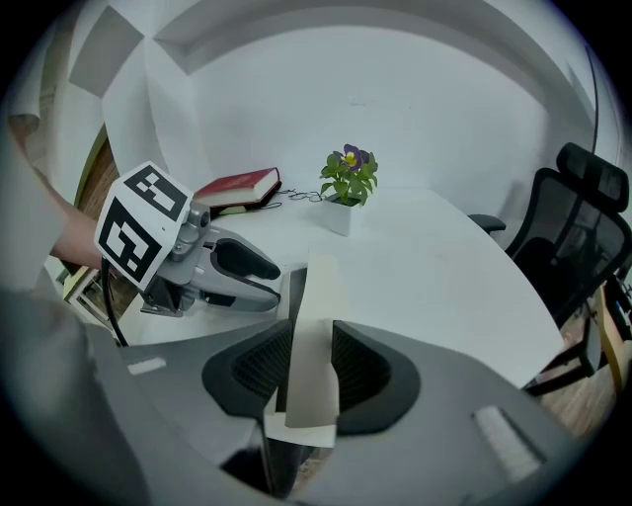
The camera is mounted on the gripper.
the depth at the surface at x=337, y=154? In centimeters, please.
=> About 23.6 cm.
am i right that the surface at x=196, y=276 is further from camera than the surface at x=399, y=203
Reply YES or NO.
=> NO.
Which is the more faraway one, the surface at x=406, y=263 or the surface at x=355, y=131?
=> The surface at x=355, y=131.
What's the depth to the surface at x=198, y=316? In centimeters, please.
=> About 17.5 cm.
